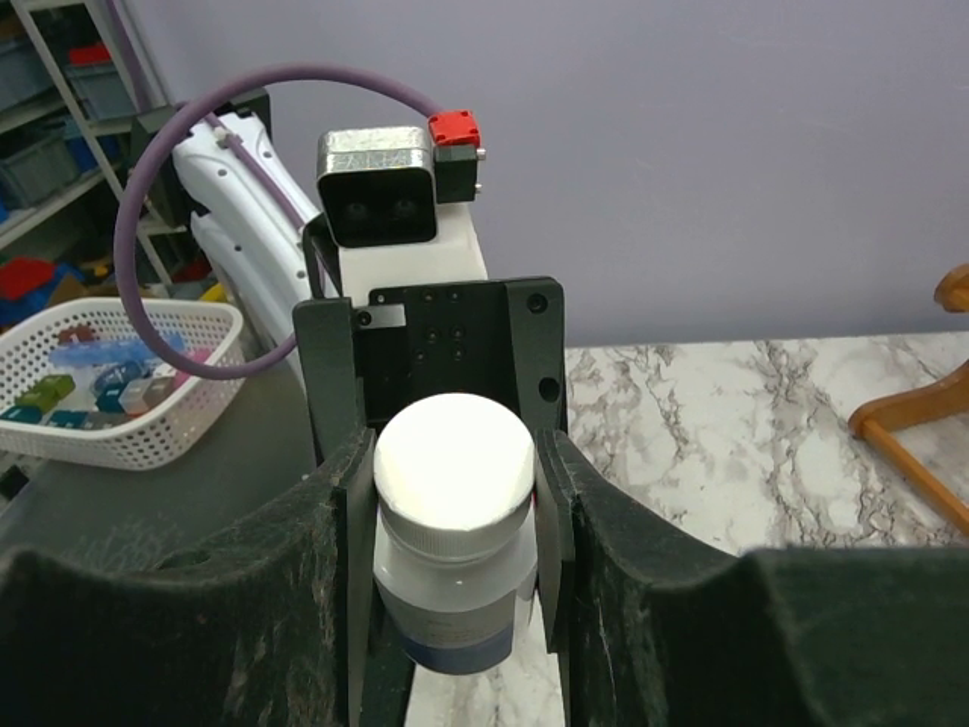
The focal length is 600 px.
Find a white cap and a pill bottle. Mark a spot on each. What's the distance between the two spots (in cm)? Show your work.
White cap: pixel (456, 455), depth ≈ 13.9 cm
Pill bottle: pixel (456, 556), depth ≈ 13.5 cm
Gap in the image plane ≈ 2.2 cm
Depth gap = 13.9 - 13.5 = 0.4 cm
Distance = √(gap in the image plane² + depth gap²) = √(2.2² + 0.4²) = 2.2 cm
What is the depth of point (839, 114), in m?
0.573
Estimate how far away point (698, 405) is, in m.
0.629
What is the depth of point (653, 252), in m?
0.688
